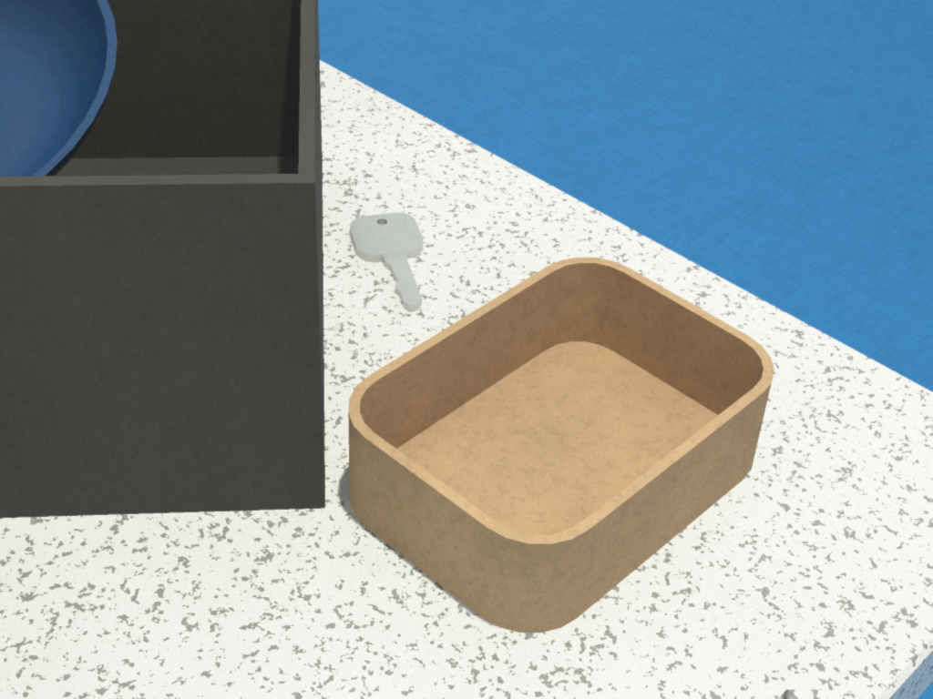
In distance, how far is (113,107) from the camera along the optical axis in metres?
0.58

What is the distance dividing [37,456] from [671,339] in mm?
205

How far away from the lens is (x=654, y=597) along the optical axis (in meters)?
0.43

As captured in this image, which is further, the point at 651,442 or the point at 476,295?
the point at 476,295

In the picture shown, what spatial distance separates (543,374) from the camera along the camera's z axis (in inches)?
19.63

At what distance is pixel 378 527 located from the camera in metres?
0.44

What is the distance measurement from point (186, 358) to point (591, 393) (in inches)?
5.81

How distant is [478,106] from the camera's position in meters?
2.19

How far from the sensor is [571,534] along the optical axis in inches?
15.58

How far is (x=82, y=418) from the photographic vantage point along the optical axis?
419 millimetres

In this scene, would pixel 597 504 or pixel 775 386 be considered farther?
pixel 775 386

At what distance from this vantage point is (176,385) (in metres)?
0.41

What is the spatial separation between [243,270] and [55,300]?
5.1cm

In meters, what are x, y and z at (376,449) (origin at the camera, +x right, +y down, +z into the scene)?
(-0.026, 0.029, 0.420)

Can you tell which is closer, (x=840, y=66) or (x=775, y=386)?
(x=775, y=386)

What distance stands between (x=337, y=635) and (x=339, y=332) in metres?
0.14

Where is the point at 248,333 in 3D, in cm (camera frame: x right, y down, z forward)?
(-6.0, -0.4, 40.4)
